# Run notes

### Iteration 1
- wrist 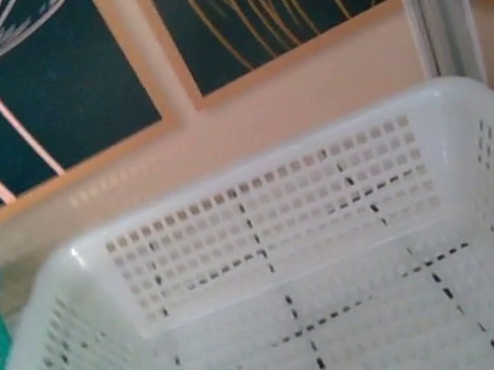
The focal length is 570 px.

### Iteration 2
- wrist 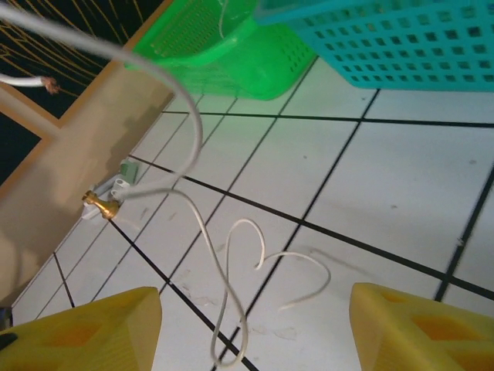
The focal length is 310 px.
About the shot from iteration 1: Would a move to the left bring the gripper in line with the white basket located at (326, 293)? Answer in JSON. {"estimate": false}
